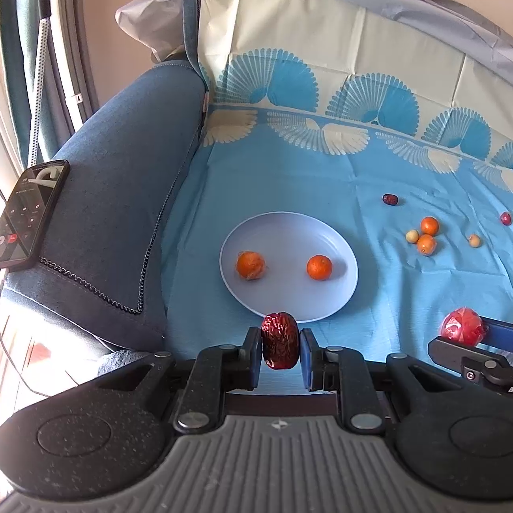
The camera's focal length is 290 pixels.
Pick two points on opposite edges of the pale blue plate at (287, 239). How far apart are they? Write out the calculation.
True span ≈ 19.6 cm
Opposite edges: (220, 255), (357, 278)
Span in the image = √((357 − 220)² + (278 − 255)²) = 139 px
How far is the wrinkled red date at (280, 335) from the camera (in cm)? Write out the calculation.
True span ≈ 2.8 cm
Opposite edges: (279, 313), (282, 369)
Span in the image = √((282 − 279)² + (369 − 313)²) = 56 px
Depth = focal length × true span ÷ span in the image = 290 × 2.8 ÷ 56 = 14.5 cm
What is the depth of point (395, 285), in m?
0.423
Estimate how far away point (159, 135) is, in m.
0.415
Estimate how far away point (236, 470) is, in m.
0.045
